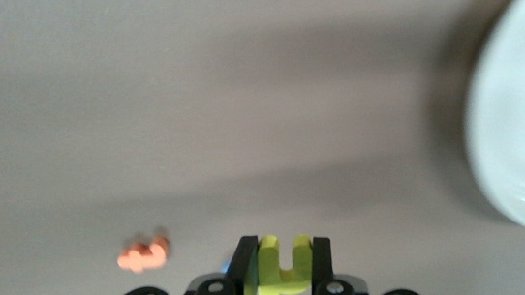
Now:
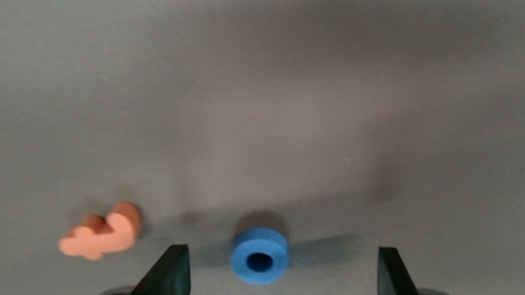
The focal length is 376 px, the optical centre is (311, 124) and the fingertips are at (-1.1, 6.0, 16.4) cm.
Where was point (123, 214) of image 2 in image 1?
[160, 244]
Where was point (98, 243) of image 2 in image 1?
[143, 261]
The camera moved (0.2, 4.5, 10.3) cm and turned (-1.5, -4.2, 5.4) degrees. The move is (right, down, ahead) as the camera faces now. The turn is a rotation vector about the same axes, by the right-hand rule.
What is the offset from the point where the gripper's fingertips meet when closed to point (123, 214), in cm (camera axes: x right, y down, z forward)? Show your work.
In image 1: (160, 244)
Lens distortion: small
With the camera's turn undone = (160, 244) rotated by (1.5, 4.2, -5.4) degrees = (203, 242)
Shift in x = 203 - 123 = 80 px
Pixels from centre = 203 - 311 = -108 px
Depth = (focal length * move right - pixels from centre * move ahead) / shift = (376 * 0.2 - (-108) * 10.3) / 80 = (75.2 - (-1112.4)) / 80 = 1187.6 / 80 = 14.8 cm
Right of the camera = (x - centre x) * depth / focal length = (123 - 311) * 14.8 / 376 = -7.4 cm
Down from the camera = (y - centre y) * depth / focal length = (214 - 124) * 14.8 / 376 = 3.5 cm
Offset = (right, down, depth) - fingertips = (-7.4, 3.5, 14.8) - (-1.1, 6.0, 16.4) = (-6.3, -2.5, -1.6) cm
Between the fingers? no
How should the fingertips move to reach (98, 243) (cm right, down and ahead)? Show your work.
In image 1: (143, 261)
Lens distortion: small
With the camera's turn undone = (143, 261) rotated by (1.5, 4.2, -5.4) degrees = (189, 260)
Shift in x = 189 - 98 = 91 px
Pixels from centre = 189 - 311 = -122 px
Depth = (focal length * move right - pixels from centre * move ahead) / shift = (376 * 0.2 - (-122) * 10.3) / 91 = (75.2 - (-1256.6)) / 91 = 1331.8 / 91 = 14.6 cm
Right of the camera = (x - centre x) * depth / focal length = (98 - 311) * 14.6 / 376 = -8.3 cm
Down from the camera = (y - centre y) * depth / focal length = (243 - 124) * 14.6 / 376 = 4.6 cm
Offset = (right, down, depth) - fingertips = (-8.3, 4.6, 14.6) - (-1.1, 6.0, 16.4) = (-7.2, -1.4, -1.8) cm
Between the fingers? no
